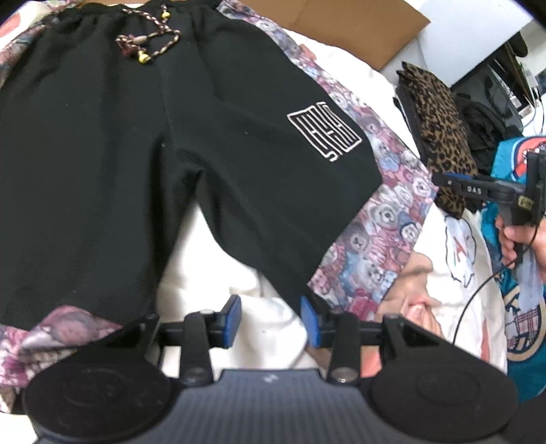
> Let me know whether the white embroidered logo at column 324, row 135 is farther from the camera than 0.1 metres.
yes
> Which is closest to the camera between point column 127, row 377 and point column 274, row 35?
point column 127, row 377
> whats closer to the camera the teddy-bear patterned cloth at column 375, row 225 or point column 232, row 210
point column 232, row 210
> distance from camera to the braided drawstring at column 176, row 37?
0.204 metres
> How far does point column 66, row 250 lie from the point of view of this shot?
0.128 metres
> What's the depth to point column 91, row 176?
0.145 metres
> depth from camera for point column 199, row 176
0.183 metres
